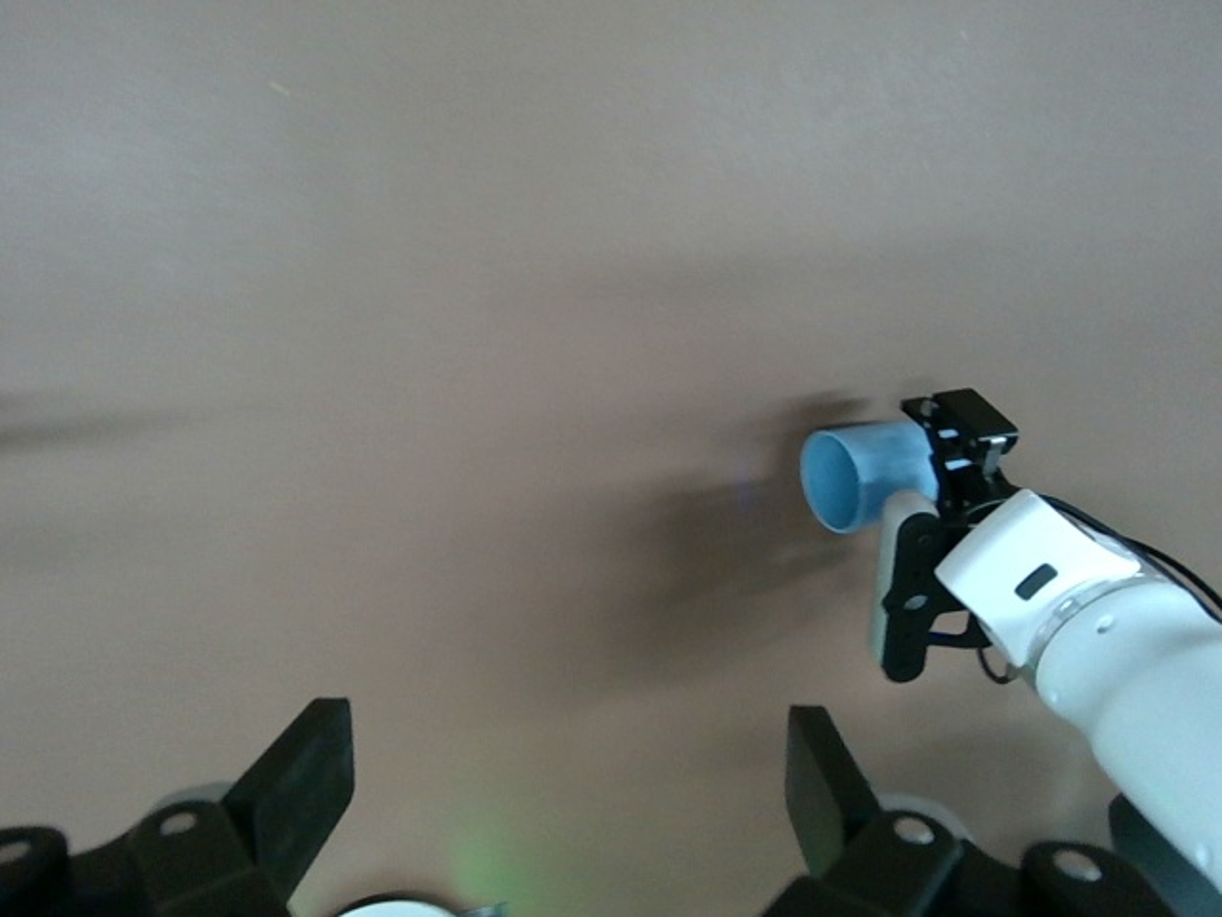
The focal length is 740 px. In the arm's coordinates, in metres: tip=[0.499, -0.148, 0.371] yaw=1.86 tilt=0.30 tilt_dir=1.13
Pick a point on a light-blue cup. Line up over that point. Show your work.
Light-blue cup: at (854, 467)
Going straight down, the gripper lands at: (480, 409)
Error right in the image ≈ 0.253 m
Error up in the image ≈ -0.043 m
Image right, in the arm's axes = (cos(yaw), sin(yaw)) = (cos(1.86), sin(1.86)) = (-0.285, 0.958)
Image up, in the arm's axes = (-sin(yaw), cos(yaw)) = (-0.958, -0.285)
Move = error right * image right + error up * image up = 0.253 * (-0.285, 0.958) + (-0.043) * (-0.958, -0.285) = (-0.031, 0.255) m
New position = tip + move = (0.499, -0.148) + (-0.031, 0.255) = (0.468, 0.107) m
Length of the move = sqrt((-0.031)^2 + 0.255^2) = 0.257 m
Already lined up (within 0.02 m)? 0.257 >= 0.02, so no
